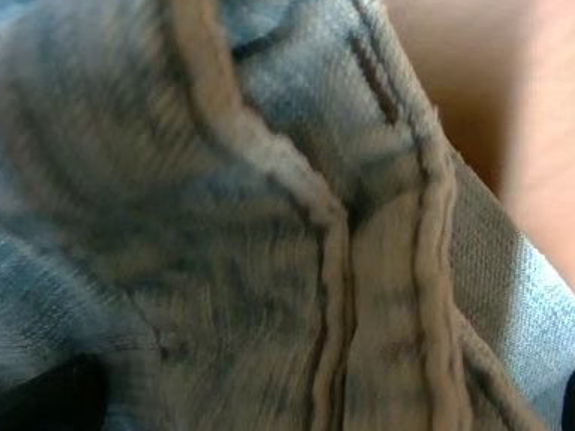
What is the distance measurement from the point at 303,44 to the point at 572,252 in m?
0.06

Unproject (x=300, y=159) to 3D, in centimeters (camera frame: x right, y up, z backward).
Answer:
(0.2, 1.0, -8.8)

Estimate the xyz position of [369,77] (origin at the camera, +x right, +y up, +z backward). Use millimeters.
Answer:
(15, 25, -85)

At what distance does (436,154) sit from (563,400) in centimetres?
5.5

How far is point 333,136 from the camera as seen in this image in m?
0.09

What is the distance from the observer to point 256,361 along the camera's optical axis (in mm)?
92

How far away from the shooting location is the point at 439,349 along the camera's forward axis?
79 millimetres

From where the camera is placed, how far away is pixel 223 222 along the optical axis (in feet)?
0.30

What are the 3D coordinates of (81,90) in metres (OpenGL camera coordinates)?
(-0.034, 0.021, -0.085)

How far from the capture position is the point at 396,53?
0.273 feet

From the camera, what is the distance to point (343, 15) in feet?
0.28

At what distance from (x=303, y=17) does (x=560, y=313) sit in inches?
2.86

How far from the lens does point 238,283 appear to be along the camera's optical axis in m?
0.09

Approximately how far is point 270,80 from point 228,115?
0.035 feet

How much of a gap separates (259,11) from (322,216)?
0.123ft

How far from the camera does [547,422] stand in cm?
8.8

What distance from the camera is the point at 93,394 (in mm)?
96

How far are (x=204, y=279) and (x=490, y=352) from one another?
0.179 feet
